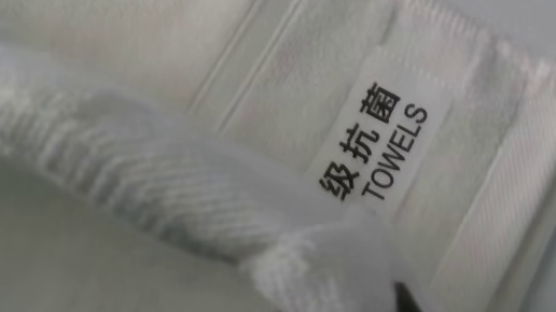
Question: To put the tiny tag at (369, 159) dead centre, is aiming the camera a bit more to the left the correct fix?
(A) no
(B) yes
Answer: (A) no

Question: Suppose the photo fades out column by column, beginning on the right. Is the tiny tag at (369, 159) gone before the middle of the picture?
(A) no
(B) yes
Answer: (B) yes

